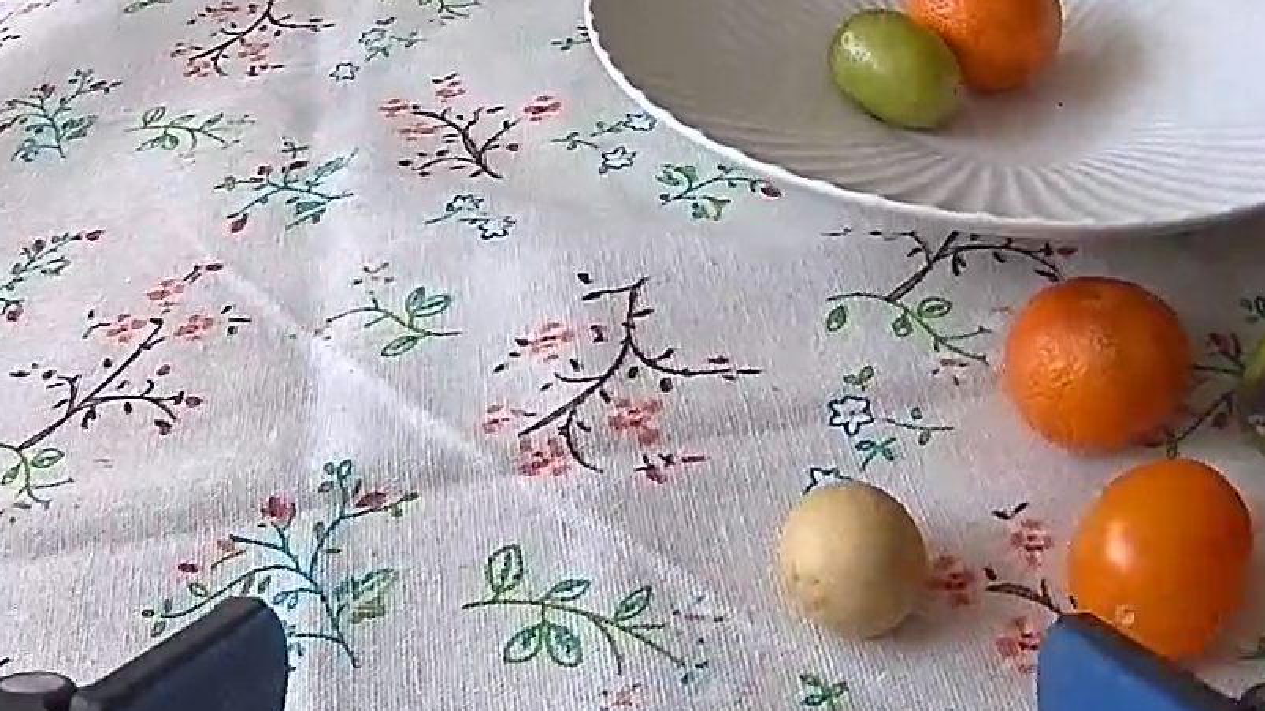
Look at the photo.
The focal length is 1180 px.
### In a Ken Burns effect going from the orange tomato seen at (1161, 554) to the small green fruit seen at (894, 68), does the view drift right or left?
Left.

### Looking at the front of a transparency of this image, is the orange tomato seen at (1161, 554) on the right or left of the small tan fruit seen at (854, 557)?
Right.

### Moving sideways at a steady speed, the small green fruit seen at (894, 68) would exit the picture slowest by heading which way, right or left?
Left.

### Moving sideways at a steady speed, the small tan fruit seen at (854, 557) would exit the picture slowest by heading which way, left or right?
Left.

